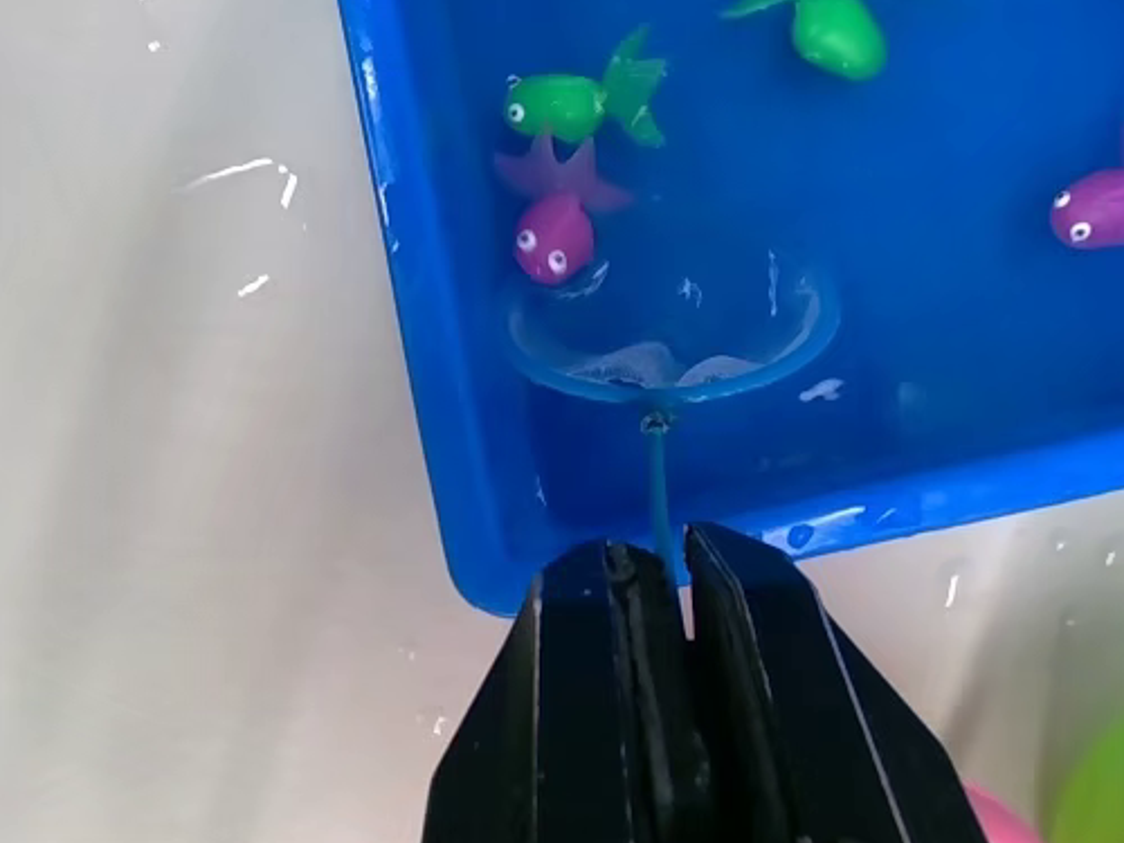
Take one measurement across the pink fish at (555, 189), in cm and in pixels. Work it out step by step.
True size ~ 3.0 cm
Edges: (534, 143), (588, 262)
Size in the image = sqrt((588 - 534)**2 + (262 - 143)**2) = 131 px
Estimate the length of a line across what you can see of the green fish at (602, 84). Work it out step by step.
True size ~ 3.4 cm
Edges: (516, 83), (658, 86)
Size in the image = sqrt((658 - 516)**2 + (86 - 83)**2) = 142 px
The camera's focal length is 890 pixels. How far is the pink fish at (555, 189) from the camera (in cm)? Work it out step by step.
Distance = focal length * true size / size in the image = 890 * 3.0 / 131 = 20.4 cm
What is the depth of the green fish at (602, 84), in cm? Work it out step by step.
Distance = focal length * true size / size in the image = 890 * 3.4 / 142 = 21.3 cm
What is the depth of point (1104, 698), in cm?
21.9
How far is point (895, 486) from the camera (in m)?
0.156
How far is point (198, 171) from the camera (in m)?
0.238
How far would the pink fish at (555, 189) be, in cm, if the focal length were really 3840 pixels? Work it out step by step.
Distance = focal length * true size / size in the image = 3840 * 3.0 / 131 = 87.9 cm
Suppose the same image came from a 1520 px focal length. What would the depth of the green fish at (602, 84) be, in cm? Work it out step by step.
Distance = focal length * true size / size in the image = 1520 * 3.4 / 142 = 36.4 cm
